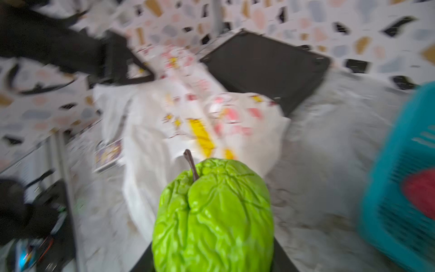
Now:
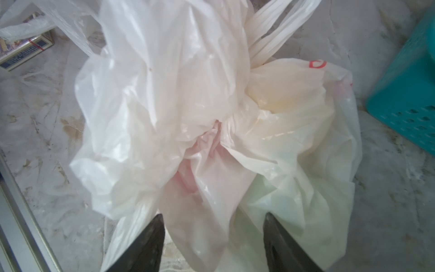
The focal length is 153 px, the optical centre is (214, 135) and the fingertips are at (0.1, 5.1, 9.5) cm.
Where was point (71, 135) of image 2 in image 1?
[131, 229]
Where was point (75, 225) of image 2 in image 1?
out of view
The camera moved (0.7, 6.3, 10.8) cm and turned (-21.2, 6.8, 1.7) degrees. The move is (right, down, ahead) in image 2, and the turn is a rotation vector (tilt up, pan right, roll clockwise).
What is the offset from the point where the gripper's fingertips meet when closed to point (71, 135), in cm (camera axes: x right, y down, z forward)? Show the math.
Same point in image 1: (131, 229)
Lens distortion: small
With the camera's turn undone = (131, 229) rotated by (21.2, -6.8, -1.7) degrees = (122, 169)
Disparity in x = 122 - 71 = 51 px
Pixels from centre = 122 - 214 = -92 px
Depth = (focal length * move right - pixels from centre * move ahead) / disparity = (153 * 0.7 - (-92) * 10.8) / 51 = (107.1 - (-993.6)) / 51 = 1100.7 / 51 = 21.6 cm
Right of the camera = (x - centre x) * depth / focal length = (71 - 214) * 21.6 / 153 = -20.2 cm
Down from the camera = (y - centre y) * depth / focal length = (135 - 135) * 21.6 / 153 = 0.0 cm
Offset = (right, down, depth) - fingertips = (-20.2, 0.0, 21.6) - (0.1, 5.1, 9.5) = (-20.3, -5.1, 12.1) cm
Is that point where the fingertips would close? no
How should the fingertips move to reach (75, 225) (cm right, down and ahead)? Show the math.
Same point in image 1: out of view, so can't triangulate
Depth by eye: about 19.5 cm
Right of the camera: about -17.8 cm
Down from the camera: about 10.8 cm
Offset = (right, down, depth) - fingertips = (-17.8, 10.8, 19.5) - (0.1, 5.1, 9.5) = (-17.9, 5.7, 10.0) cm
Is that point where the fingertips would close? no
